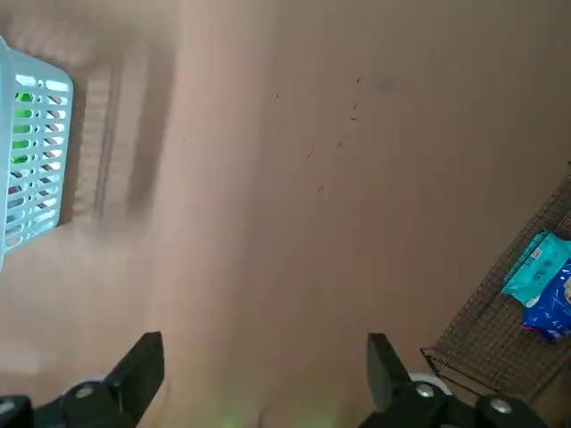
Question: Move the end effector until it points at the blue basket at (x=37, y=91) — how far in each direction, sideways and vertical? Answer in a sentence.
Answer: The gripper is lined up with the blue basket at (x=37, y=91) once it moves 29.7 cm to the left and 17.4 cm up.

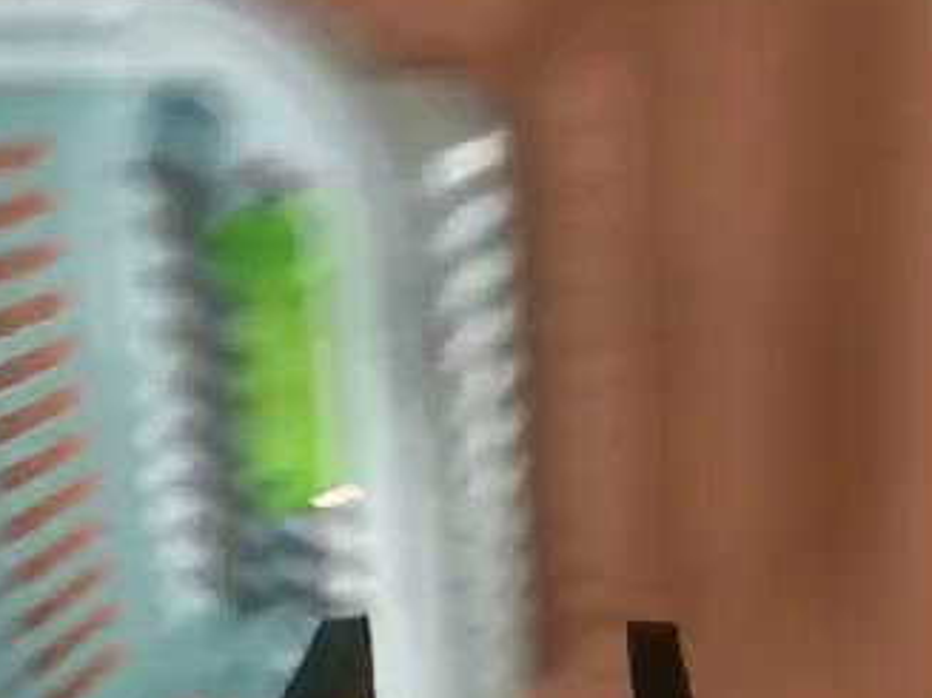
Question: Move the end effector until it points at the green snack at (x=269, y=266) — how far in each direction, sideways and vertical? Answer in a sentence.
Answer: The gripper is lined up with the green snack at (x=269, y=266) once it moves 9.6 cm to the left and 3.3 cm up.

